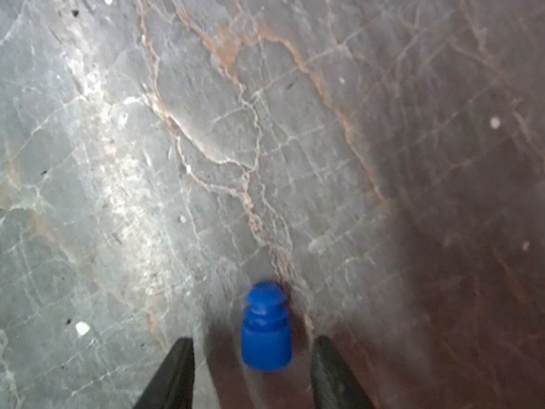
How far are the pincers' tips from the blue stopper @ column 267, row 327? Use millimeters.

11 millimeters.

